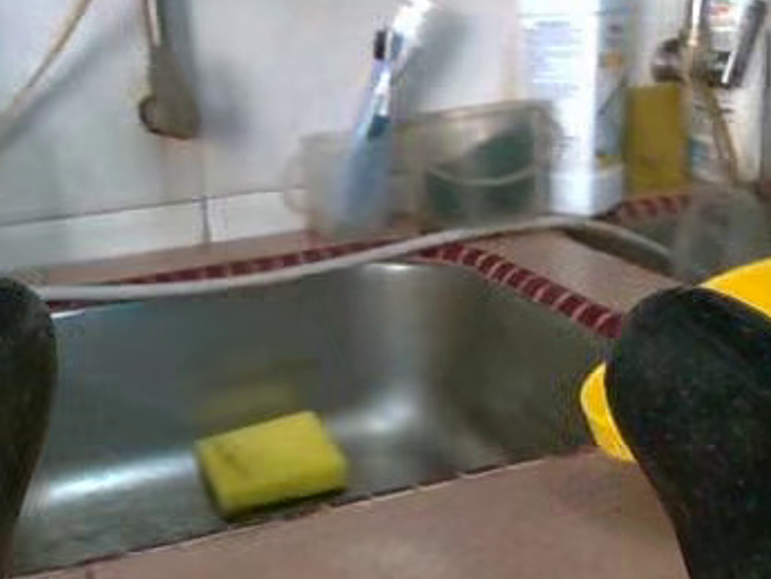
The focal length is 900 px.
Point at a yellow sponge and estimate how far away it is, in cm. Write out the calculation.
Location: (273, 457)
Edge pixels: (207, 480), (337, 447)
Apparent span = sqrt((337 - 207)^2 + (480 - 447)^2) = 134 px
Real span ≈ 9.7 cm
Distance from the camera = focal length * real span / apparent span = 900 * 9.7 / 134 = 65.1 cm
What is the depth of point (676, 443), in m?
0.089
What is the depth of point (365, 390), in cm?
70.0
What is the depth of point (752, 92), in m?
0.776
